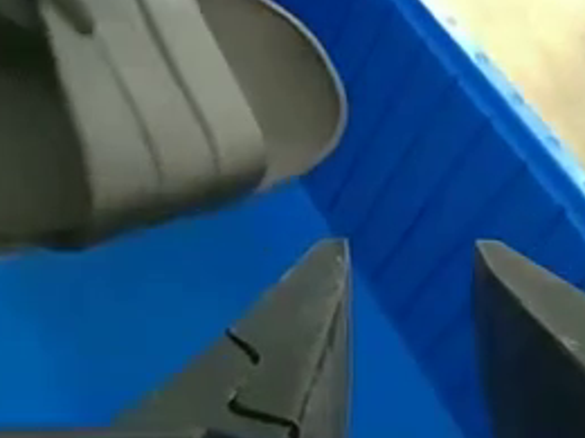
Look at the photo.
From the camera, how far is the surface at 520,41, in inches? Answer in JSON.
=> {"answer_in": 89.1}
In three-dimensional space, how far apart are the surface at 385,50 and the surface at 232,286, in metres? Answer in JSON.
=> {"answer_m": 0.189}
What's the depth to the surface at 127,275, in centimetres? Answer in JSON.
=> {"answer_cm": 49.4}
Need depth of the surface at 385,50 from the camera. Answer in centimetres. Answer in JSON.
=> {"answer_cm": 44.7}
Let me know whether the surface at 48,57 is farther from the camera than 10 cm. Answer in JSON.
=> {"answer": true}
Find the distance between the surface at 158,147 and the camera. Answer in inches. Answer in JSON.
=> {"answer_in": 9.8}
